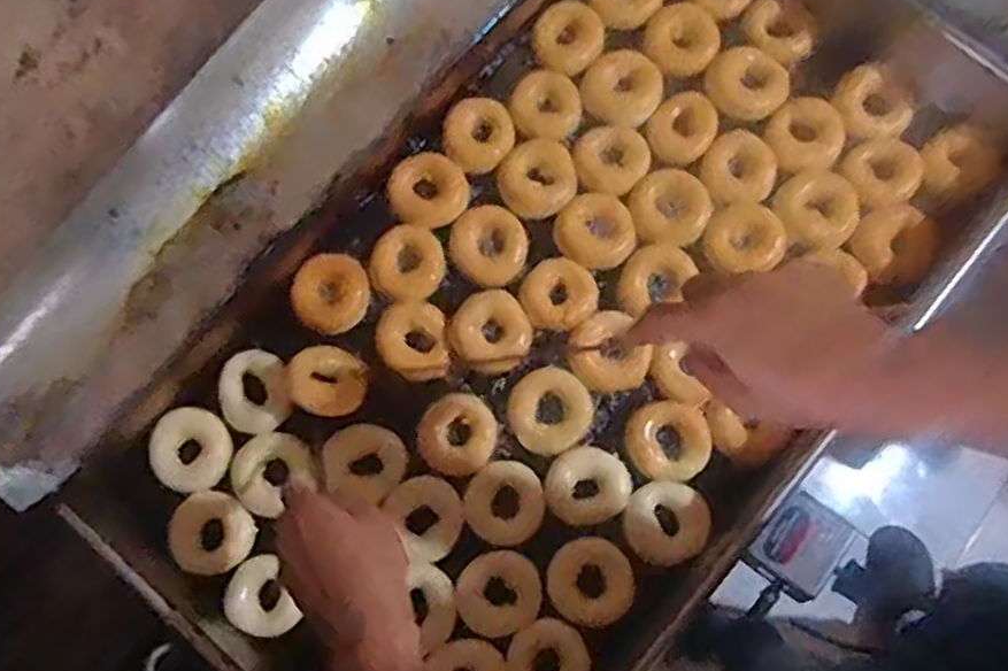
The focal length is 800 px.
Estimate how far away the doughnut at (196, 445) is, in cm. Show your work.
Edge pixels: (190, 406), (190, 495)
Physical span: about 8.3 cm
Apparent span = 495 - 406 = 89 px
Depth = focal length * physical span / apparent span = 800 * 8.3 / 89 = 74.6 cm
